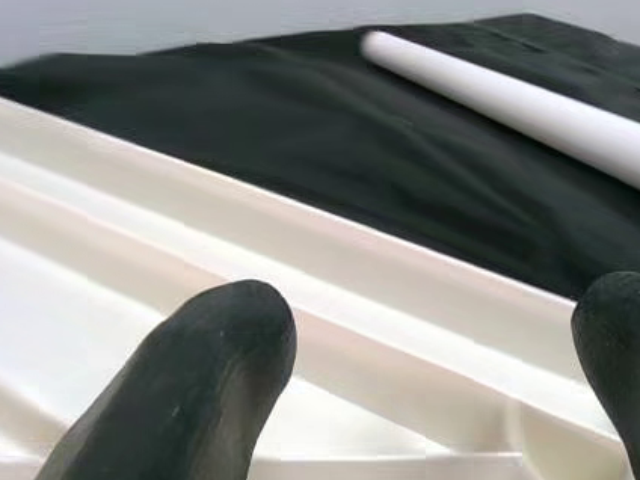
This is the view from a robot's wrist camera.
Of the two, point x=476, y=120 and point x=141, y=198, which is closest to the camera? point x=141, y=198
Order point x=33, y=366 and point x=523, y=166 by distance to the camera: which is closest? point x=33, y=366
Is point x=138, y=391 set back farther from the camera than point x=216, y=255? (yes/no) no
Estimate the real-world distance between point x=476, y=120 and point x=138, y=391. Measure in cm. about 35.6 centimetres
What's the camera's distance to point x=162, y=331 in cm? about 7.8 centimetres
